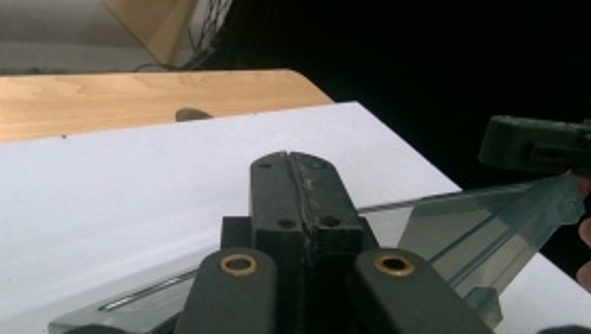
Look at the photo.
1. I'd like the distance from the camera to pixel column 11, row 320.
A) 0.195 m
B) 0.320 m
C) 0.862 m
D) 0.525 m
A)
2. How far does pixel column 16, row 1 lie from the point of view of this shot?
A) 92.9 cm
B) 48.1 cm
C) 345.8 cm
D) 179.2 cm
D)
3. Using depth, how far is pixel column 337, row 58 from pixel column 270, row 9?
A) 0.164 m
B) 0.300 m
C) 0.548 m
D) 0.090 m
B)
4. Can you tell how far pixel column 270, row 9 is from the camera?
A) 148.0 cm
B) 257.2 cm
A)
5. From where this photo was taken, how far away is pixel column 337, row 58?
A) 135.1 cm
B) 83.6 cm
A)
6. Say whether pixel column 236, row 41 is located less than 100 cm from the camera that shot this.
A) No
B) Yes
A)
